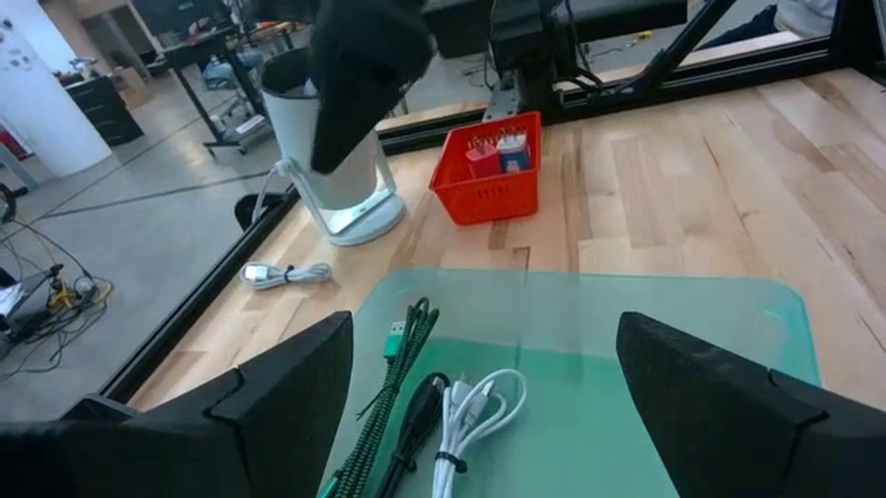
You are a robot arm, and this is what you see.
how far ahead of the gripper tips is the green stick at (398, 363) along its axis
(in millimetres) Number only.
172
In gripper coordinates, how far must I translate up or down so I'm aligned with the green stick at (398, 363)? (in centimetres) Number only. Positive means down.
12.4
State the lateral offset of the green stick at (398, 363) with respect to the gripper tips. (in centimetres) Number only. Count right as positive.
-4.5
